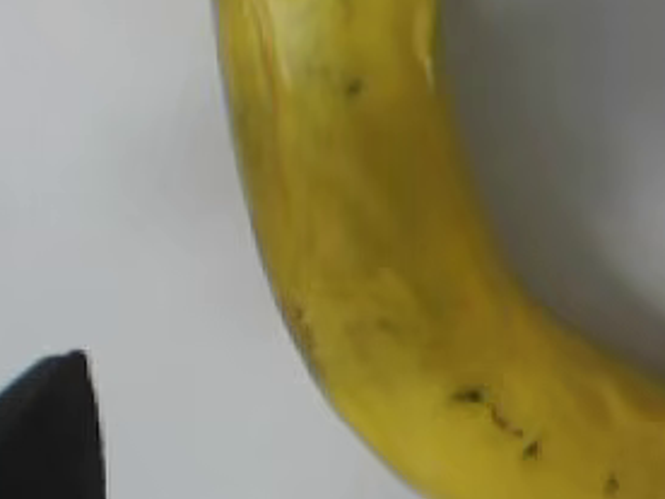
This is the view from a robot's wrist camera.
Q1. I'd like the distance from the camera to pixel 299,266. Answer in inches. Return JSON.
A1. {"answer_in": 6.9}

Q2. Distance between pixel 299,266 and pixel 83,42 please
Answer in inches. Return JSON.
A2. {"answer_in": 2.4}

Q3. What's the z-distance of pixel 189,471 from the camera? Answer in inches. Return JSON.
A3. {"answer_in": 9.0}

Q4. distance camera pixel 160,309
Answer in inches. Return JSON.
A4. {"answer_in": 8.7}

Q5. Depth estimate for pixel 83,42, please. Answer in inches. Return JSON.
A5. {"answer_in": 8.1}

